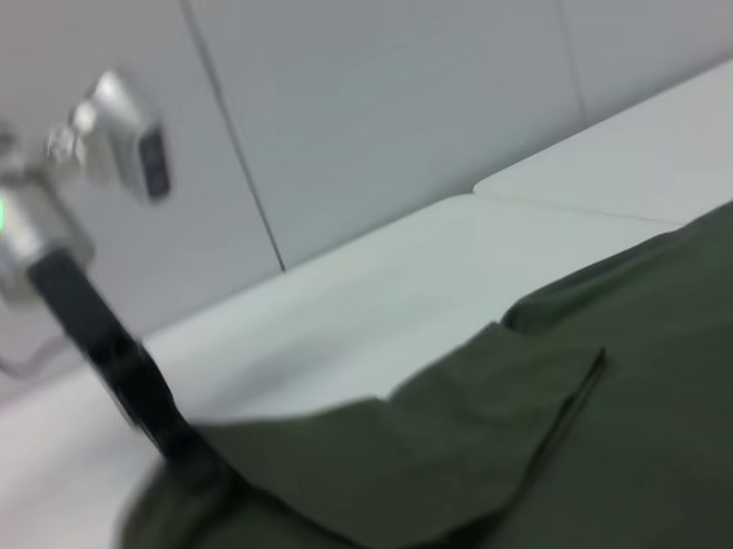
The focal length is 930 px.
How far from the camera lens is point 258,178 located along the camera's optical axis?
0.90 meters

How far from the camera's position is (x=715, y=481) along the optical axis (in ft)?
1.31

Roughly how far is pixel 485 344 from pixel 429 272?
0.20m

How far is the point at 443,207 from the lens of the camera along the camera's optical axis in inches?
37.39

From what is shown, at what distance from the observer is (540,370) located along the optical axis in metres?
0.54

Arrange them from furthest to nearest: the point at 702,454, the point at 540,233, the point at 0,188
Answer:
1. the point at 540,233
2. the point at 0,188
3. the point at 702,454

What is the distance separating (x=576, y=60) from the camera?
1038mm

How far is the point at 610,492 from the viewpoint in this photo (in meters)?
0.42

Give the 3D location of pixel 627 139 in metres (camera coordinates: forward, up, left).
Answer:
(0.954, 0.138, -0.267)

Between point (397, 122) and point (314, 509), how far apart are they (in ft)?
1.81

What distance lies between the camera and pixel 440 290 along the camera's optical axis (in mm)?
738

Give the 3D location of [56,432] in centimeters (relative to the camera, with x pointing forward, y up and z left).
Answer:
(73.2, -12.2, 23.9)

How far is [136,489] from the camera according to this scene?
1.971 feet

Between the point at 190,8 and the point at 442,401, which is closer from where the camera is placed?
the point at 442,401

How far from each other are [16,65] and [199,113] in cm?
15.9

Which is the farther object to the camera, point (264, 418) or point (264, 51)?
point (264, 51)

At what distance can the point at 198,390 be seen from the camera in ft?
2.35

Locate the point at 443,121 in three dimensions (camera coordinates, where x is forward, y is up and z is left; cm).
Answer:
(97.9, 16.1, -8.1)

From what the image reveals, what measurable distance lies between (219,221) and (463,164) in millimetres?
275

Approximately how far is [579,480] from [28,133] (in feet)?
1.89

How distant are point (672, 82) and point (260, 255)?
1.780 ft

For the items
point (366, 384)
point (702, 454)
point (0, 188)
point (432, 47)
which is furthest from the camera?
point (432, 47)

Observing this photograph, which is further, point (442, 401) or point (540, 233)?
point (540, 233)
